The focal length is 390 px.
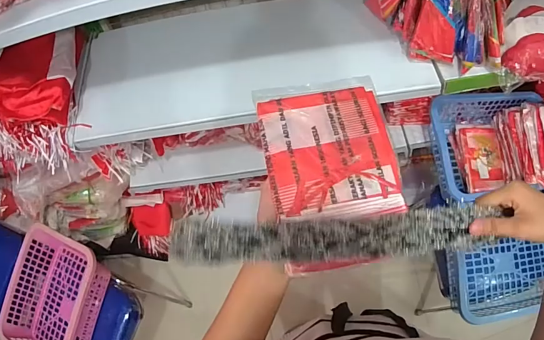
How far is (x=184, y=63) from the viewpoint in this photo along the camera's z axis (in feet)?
3.105

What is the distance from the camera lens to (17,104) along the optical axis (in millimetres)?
721

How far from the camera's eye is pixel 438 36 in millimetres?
757

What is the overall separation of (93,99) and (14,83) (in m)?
0.219

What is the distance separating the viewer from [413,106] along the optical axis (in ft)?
3.439

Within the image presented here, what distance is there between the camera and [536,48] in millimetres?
698

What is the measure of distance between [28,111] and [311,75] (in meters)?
0.675

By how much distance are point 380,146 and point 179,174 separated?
2.895 feet

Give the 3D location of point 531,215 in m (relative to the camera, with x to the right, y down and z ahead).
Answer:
(0.260, 0.055, 0.326)

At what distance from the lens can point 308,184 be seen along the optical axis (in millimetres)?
399

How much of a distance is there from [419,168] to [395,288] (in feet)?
1.555

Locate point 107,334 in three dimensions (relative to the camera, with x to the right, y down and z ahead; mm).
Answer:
(-494, 491, 989)

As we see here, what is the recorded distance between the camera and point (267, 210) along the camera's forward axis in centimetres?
39.6

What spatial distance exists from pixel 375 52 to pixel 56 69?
75.4 centimetres

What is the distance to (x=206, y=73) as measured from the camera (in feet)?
3.061

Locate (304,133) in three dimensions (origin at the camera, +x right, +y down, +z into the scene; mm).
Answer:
(35, -40, 419)

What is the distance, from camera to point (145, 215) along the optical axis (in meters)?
1.416
